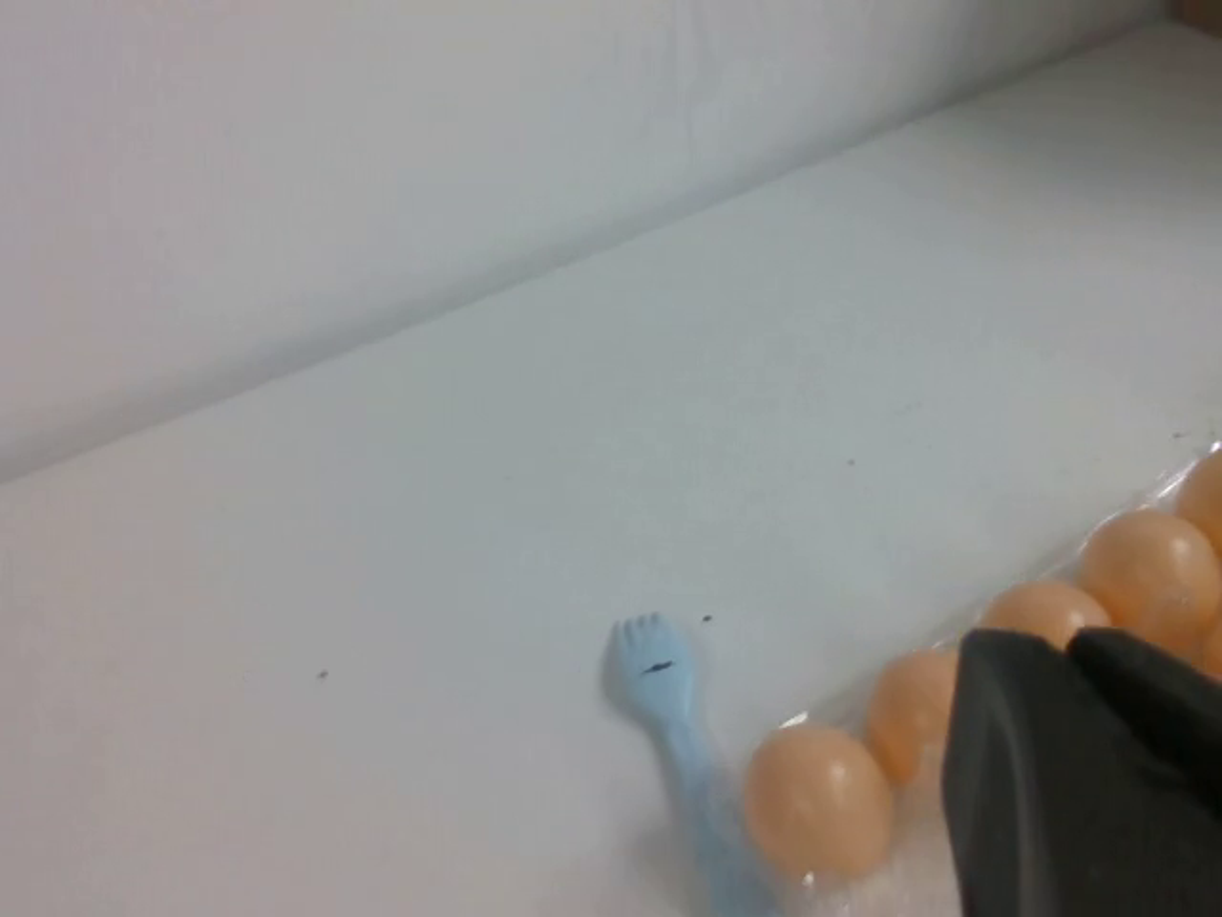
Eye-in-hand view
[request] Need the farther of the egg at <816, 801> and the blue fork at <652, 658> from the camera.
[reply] The blue fork
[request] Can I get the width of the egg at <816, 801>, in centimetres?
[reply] 4.2 cm
